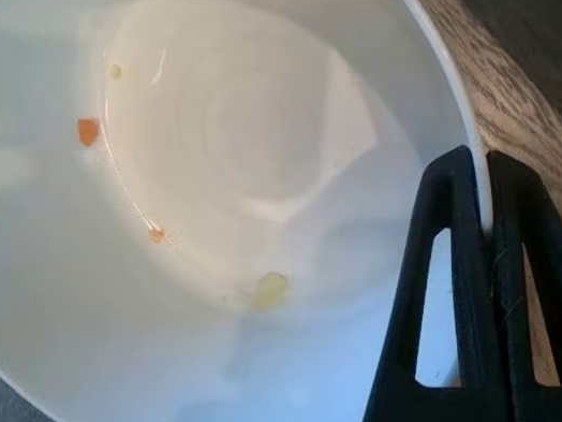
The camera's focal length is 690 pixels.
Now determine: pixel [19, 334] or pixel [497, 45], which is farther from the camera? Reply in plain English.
Pixel [497, 45] is further away.
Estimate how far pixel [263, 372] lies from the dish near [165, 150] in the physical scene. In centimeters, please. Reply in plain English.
6.2 cm or so.
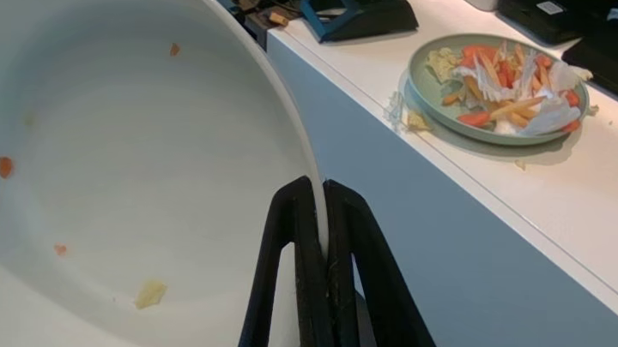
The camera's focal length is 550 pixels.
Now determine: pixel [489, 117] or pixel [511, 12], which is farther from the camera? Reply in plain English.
Pixel [511, 12] is further away.
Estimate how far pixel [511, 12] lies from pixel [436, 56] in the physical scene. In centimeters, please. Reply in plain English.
18.3 cm or so.
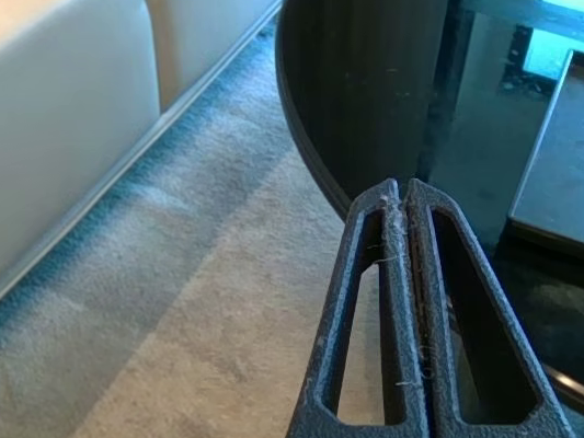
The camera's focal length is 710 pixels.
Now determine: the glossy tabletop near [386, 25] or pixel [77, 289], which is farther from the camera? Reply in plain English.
Pixel [77, 289] is further away.
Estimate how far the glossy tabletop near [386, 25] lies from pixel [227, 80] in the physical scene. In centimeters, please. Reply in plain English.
71.7 cm or so.
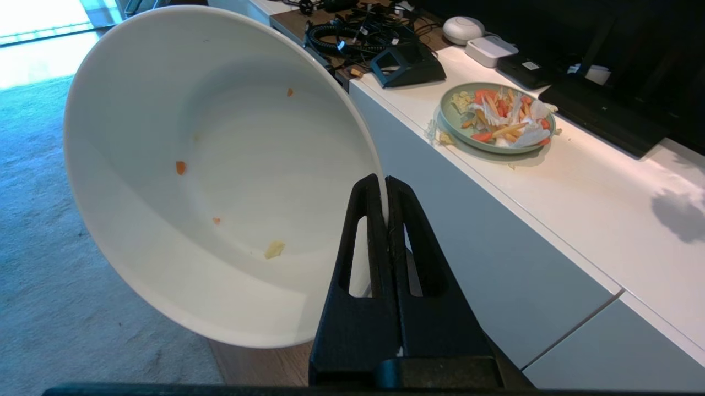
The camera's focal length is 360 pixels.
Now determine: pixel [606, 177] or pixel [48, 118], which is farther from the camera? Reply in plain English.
Pixel [48, 118] is further away.
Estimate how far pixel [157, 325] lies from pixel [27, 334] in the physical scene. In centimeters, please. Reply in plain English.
26.9 cm or so.
